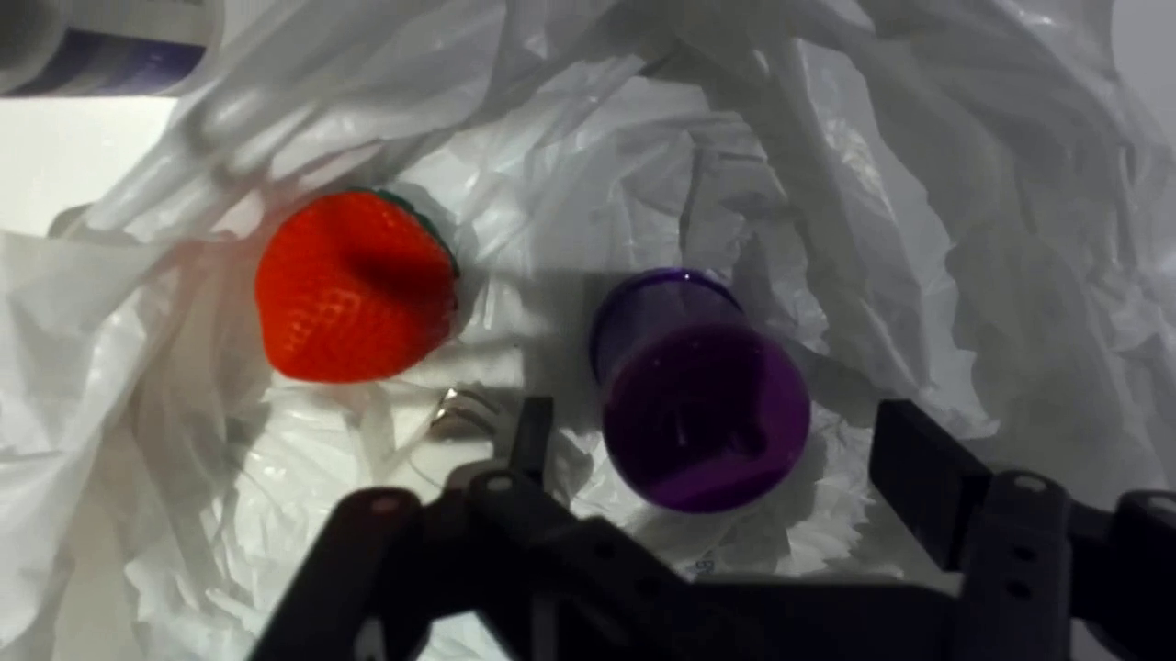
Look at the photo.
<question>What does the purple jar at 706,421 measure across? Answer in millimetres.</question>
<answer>Approximately 42 millimetres.</answer>
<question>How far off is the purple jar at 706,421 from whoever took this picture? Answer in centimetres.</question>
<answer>It's about 13.8 centimetres away.</answer>
